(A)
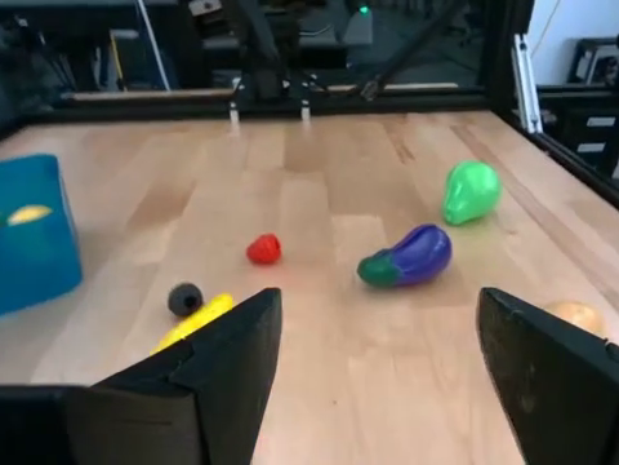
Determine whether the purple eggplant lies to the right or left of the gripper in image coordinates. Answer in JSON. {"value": "right"}
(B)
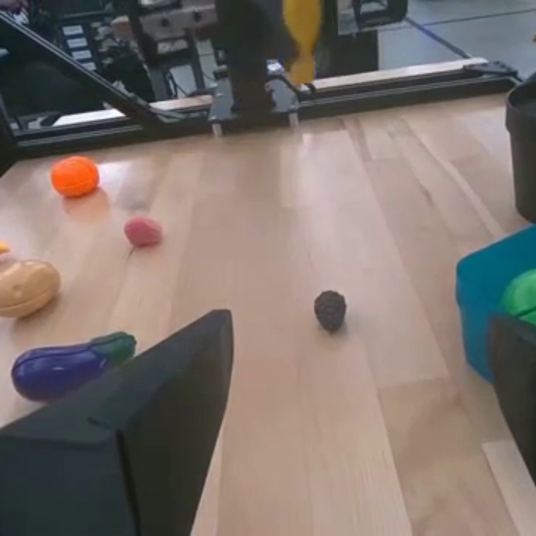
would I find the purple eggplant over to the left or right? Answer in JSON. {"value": "left"}
